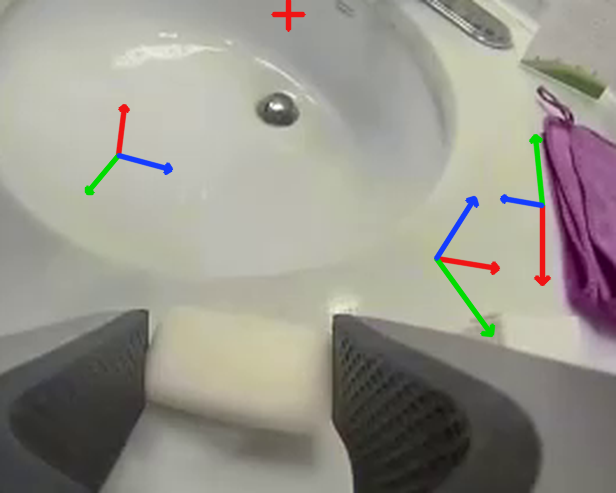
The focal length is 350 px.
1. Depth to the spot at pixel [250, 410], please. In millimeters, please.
109 mm
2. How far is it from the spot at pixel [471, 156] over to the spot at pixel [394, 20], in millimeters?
161 mm
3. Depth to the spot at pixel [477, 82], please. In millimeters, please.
233 mm
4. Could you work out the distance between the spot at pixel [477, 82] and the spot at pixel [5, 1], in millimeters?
391 mm
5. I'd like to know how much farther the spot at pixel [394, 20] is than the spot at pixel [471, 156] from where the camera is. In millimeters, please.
68 mm
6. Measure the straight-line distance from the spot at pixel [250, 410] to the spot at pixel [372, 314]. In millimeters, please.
61 mm
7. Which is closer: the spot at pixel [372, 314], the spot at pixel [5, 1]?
the spot at pixel [372, 314]
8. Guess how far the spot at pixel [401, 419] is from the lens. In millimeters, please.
91 mm
